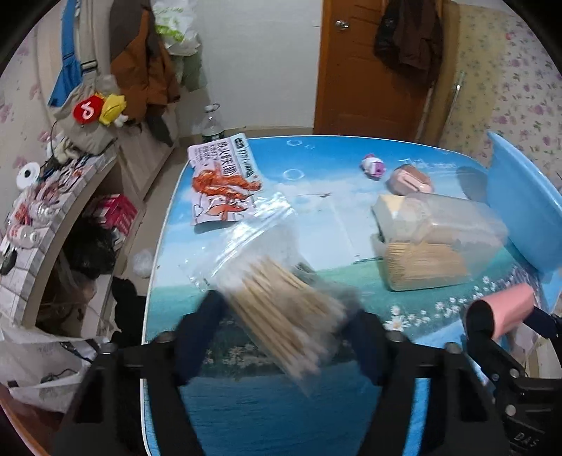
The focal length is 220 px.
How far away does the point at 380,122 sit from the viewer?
135.7 centimetres

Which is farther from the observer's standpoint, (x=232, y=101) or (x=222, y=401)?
(x=232, y=101)

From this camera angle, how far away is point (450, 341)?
0.321 feet

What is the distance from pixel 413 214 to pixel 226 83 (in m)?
1.47

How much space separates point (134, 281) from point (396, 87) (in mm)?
1950

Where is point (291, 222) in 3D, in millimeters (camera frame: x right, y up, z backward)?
(9, 12, -167)

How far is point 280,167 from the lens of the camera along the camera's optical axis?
222mm

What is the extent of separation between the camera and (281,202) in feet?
0.60

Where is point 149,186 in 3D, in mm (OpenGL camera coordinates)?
(-716, 283, -1007)

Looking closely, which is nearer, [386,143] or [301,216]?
[301,216]

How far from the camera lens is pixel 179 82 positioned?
80.1 cm

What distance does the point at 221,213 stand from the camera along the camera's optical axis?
15.9 cm

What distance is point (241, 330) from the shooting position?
0.11m

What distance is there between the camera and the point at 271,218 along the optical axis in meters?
0.17

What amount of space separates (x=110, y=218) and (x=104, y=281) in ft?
0.85

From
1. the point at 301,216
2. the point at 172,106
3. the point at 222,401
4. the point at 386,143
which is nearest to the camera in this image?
the point at 222,401

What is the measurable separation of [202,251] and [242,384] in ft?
0.31

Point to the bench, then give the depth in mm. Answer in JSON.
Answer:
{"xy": [316, 182], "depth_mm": 204}
